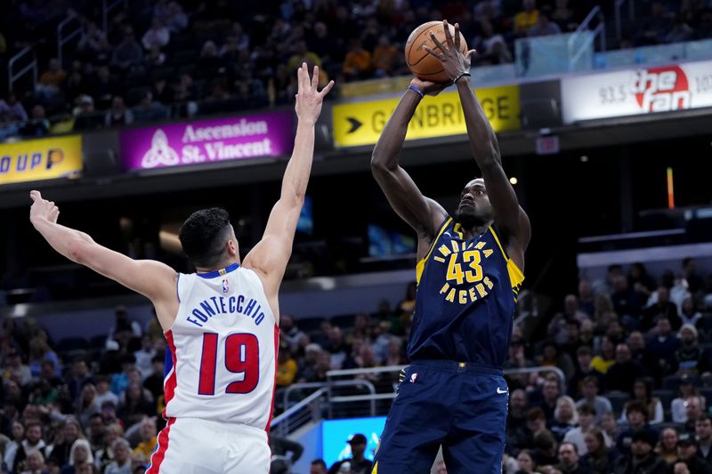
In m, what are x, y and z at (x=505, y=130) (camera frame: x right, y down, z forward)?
(2.31, -1.64, 18.88)

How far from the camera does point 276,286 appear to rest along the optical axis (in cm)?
557

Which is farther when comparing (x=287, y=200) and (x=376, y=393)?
(x=376, y=393)

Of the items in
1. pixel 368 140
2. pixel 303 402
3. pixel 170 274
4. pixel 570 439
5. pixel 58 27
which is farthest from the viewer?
pixel 58 27

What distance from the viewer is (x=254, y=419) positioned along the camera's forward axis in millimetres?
5324

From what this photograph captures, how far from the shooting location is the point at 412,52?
6703 millimetres

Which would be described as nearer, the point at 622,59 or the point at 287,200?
the point at 287,200

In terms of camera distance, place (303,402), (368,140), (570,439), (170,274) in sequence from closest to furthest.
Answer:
(170,274) → (570,439) → (303,402) → (368,140)

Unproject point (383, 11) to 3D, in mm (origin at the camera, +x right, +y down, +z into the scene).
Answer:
(501, -4171, 22625)

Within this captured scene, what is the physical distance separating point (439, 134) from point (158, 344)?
540 cm

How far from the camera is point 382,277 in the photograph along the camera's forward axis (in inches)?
896

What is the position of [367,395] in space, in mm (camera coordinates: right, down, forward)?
(145, 2071, 16031)

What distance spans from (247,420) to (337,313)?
1711 cm

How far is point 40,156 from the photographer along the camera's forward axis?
21453mm

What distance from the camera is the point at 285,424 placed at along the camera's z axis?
15.6 meters

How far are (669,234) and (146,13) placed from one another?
39.5ft

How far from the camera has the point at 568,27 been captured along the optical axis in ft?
64.8

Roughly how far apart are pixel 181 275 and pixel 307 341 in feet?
41.4

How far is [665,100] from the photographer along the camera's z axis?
18047 mm

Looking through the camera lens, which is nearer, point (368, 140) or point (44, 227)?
point (44, 227)

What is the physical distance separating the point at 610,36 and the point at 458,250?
43.6 ft

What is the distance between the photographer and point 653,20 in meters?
19.1

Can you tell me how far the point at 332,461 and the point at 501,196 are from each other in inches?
393
